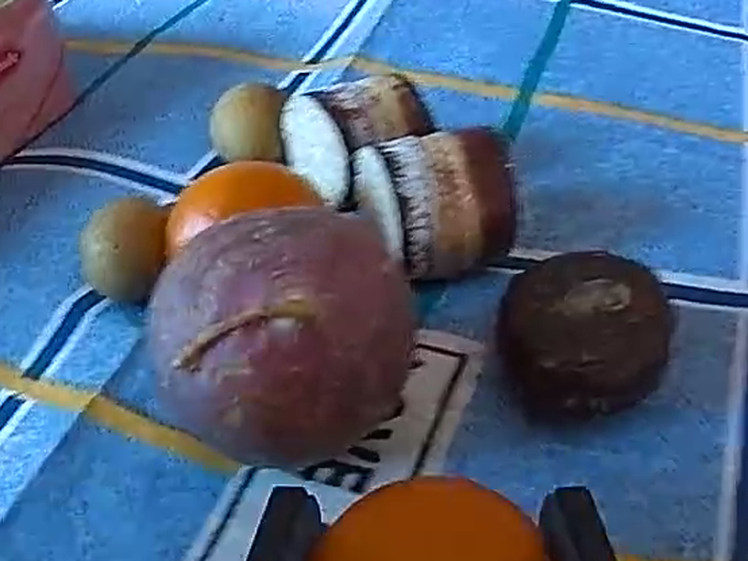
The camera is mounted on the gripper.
(1) Which side of the big purple fruit near (280, 353), left or right in the camera view, faces away from the dark brown fruit near (586, 333)?
Solution: Left
(2) After rotating the picture half a turn, is the big purple fruit near (280, 353) on the left or right of the dark brown fruit near (586, 333)?
Solution: Right
